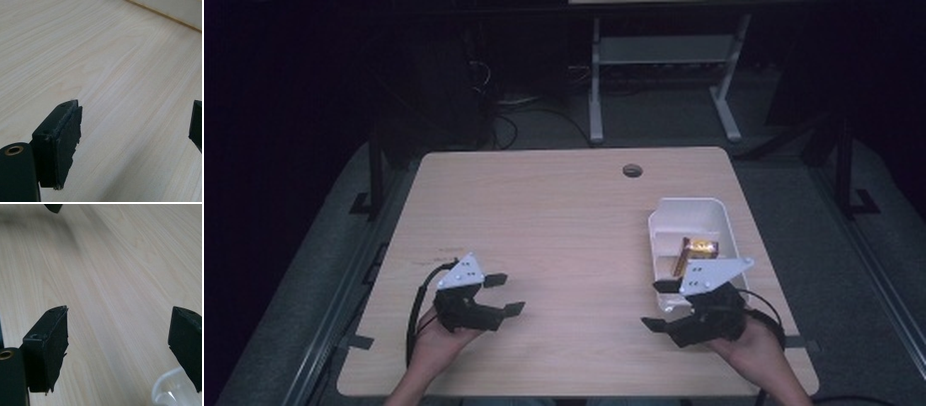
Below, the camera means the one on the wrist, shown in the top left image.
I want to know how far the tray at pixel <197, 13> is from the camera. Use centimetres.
27.2
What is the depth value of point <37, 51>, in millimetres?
255
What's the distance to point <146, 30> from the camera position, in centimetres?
29.3
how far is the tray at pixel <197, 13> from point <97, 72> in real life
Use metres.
0.191
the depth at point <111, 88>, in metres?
0.217
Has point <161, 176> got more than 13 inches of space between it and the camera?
no
